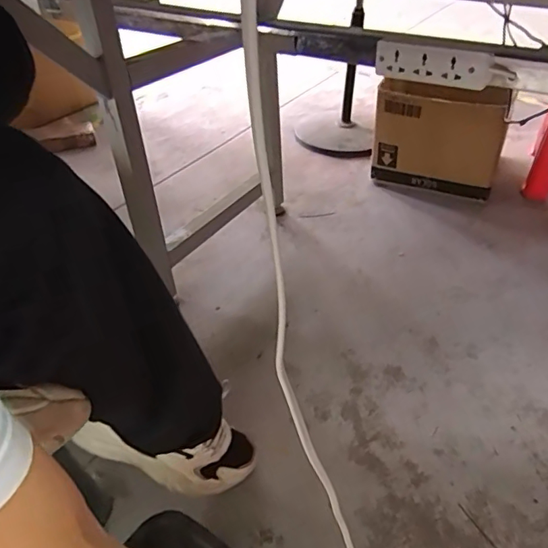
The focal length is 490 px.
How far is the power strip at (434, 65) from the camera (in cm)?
71.9
